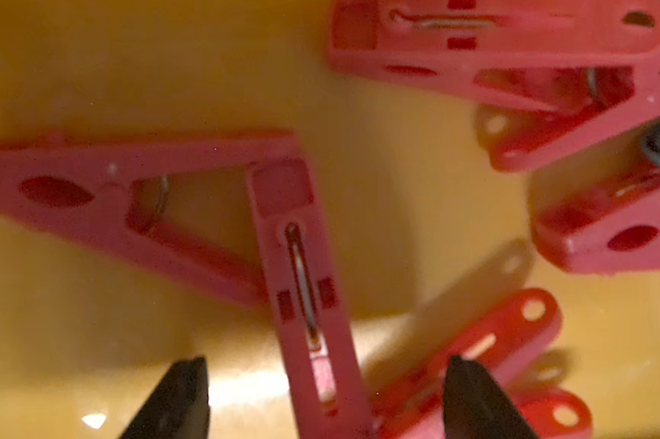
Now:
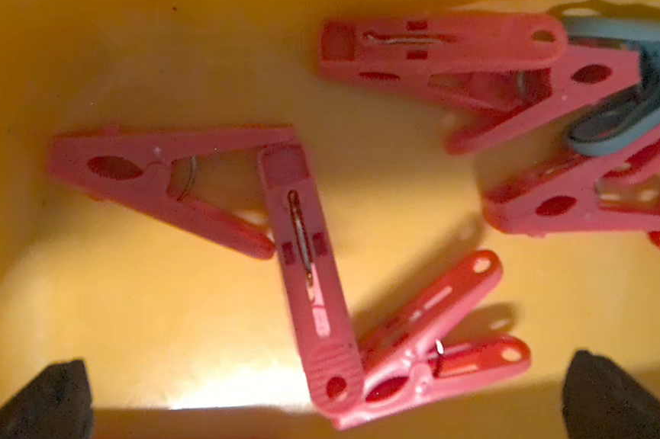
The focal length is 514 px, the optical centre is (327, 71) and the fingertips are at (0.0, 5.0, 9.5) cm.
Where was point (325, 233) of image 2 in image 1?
[333, 277]
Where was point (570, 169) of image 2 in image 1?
[652, 191]
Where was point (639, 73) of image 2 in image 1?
out of view
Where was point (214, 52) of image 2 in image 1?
[189, 41]
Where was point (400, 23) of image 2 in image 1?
out of view
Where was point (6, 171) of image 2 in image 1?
out of view
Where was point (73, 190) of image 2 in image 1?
[2, 223]
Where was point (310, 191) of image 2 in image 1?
[314, 222]
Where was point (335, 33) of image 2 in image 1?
[351, 12]
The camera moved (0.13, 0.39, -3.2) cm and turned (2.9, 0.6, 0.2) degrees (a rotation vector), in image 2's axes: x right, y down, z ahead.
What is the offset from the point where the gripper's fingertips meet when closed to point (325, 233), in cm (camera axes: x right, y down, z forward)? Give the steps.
Same point in image 1: (333, 277)
Lens distortion: small
With the camera's turn undone = (333, 277) rotated by (-2.9, -0.6, -0.2) degrees = (328, 308)
Shift in y = 308 − 233 = 75 px
Pixels from centre = 308 − 71 = 237 px
Depth = (focal length × move down − pixels from centre × move ahead) ÷ shift = (514 × 0.39 − 237 × (-3.2)) ÷ 75 = (200.46 − (-758.4)) ÷ 75 = 958.86 ÷ 75 = 12.8 cm
Right of the camera ≈ 0.0 cm
Down from the camera ≈ 3.8 cm
Offset = (right, down, depth) − fingertips = (0.0, 3.8, 12.8) − (0.0, 5.0, 9.5) = (0.0, -1.2, 3.3) cm
Would closing now pinch that exact spot? no
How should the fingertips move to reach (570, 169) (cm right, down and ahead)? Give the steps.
Same point in image 1: (652, 191)
Lens distortion: small
With the camera's turn undone = (652, 191) rotated by (-2.9, -0.6, -0.2) degrees = (649, 217)
Shift in x = 649 − 570 = 79 px
Pixels from centre = 649 − 327 = 322 px
Depth = (focal length × move right − pixels from centre × move ahead) ÷ shift = (514 × 0.13 − 322 × (-3.2)) ÷ 79 = (66.82 − (-1030.4)) ÷ 79 = 1097.22 ÷ 79 = 13.9 cm
Right of the camera ≈ 6.6 cm
Down from the camera ≈ 2.5 cm
Offset = (right, down, depth) − fingertips = (6.6, 2.5, 13.9) − (0.0, 5.0, 9.5) = (6.6, -2.5, 4.4) cm
Would closing now pinch that exact spot? no
